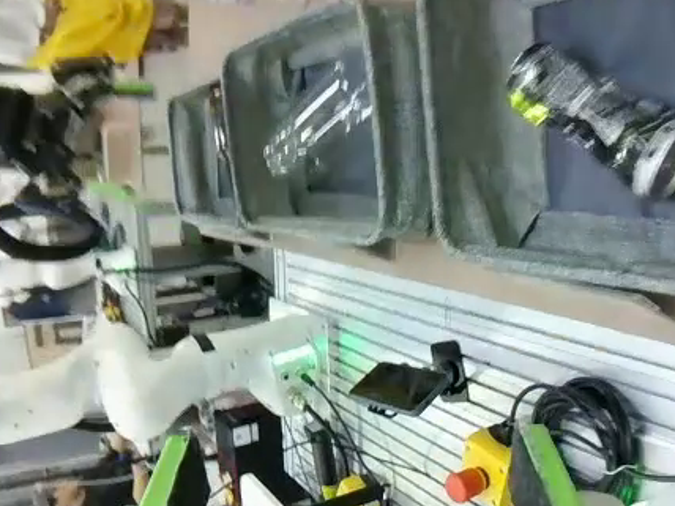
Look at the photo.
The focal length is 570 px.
Seen from the camera, the spot at (x=361, y=287) lies further off than the spot at (x=253, y=104) by about 21 cm.
Between the spot at (x=35, y=52) and the spot at (x=484, y=13), the one closer to the camera is the spot at (x=484, y=13).
In the comparison between the spot at (x=177, y=368) and the spot at (x=642, y=443), the closer to the camera is the spot at (x=642, y=443).
The vector from the spot at (x=361, y=287) to the spot at (x=35, y=52) has a length of 185 cm.
